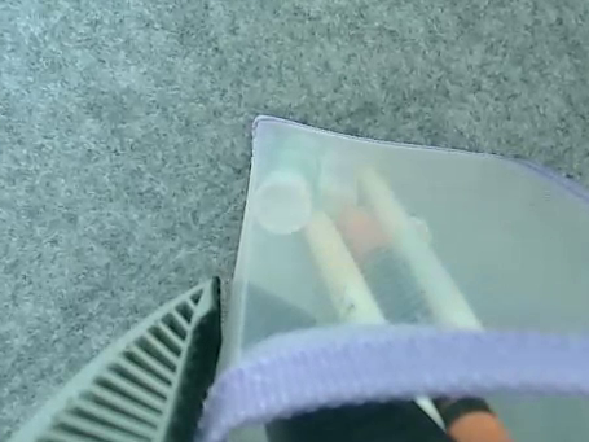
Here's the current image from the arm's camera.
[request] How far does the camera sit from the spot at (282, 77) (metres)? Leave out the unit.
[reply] 0.280
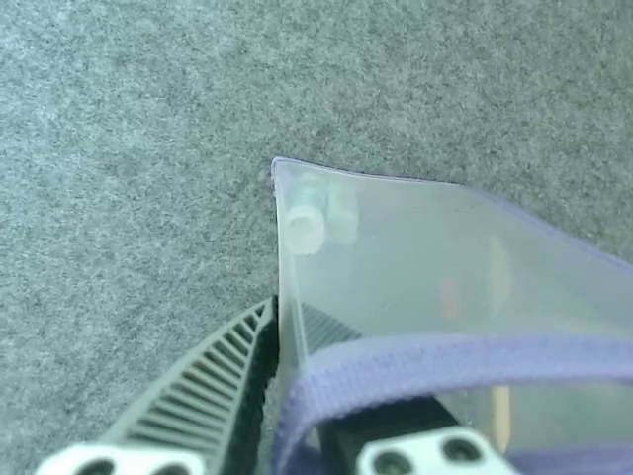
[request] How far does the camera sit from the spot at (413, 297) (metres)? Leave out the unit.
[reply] 0.267
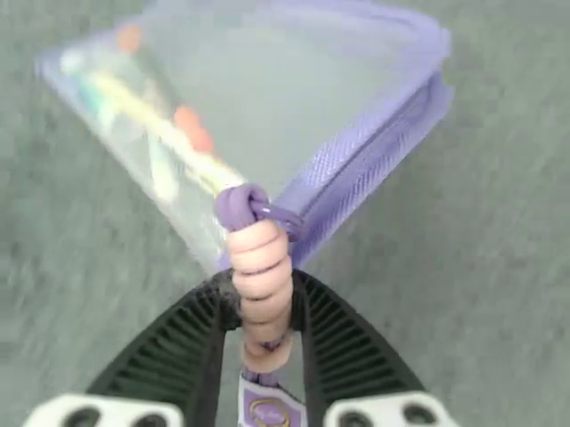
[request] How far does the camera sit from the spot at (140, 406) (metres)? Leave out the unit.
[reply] 0.072
